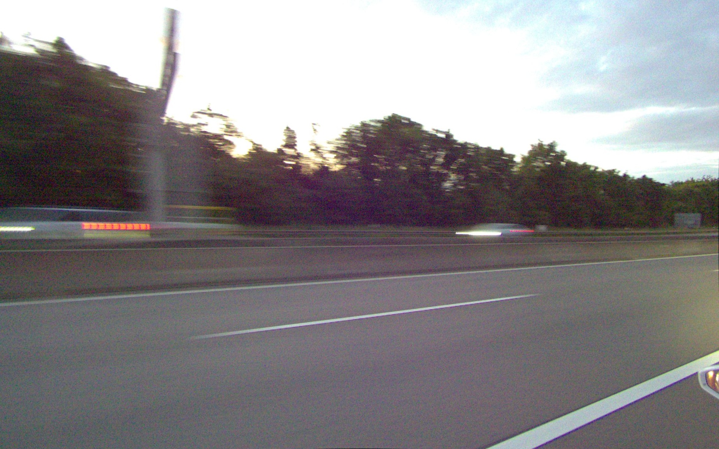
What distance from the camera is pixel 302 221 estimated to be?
38.0 metres

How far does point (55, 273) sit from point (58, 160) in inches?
1248

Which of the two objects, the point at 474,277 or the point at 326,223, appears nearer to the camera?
the point at 474,277

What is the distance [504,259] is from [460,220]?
1504 inches

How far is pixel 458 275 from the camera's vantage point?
37.0ft

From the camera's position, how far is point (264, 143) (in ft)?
135

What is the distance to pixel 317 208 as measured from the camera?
39.3m

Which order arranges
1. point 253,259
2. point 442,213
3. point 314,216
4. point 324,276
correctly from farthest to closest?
point 442,213, point 314,216, point 324,276, point 253,259

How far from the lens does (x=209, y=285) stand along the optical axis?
8.57m

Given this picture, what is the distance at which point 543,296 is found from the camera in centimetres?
809

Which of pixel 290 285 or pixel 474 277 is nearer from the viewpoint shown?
pixel 290 285

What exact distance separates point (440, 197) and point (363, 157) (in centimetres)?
1188

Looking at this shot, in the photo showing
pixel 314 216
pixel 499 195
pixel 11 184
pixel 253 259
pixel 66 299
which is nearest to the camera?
pixel 66 299

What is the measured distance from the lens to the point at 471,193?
168 ft

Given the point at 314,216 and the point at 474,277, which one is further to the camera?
the point at 314,216

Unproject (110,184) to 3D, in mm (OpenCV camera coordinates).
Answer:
(-21557, -3530, 31547)

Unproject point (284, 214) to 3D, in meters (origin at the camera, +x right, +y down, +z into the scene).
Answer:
(-7.53, -1.16, 35.93)

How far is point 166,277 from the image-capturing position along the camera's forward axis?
8.22m

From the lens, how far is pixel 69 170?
3103 cm

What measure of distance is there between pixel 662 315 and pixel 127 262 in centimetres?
1045

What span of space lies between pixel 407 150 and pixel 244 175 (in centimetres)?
2116

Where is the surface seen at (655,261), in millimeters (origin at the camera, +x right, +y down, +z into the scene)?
(13618, 1539, 17096)

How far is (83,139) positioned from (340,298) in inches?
1332
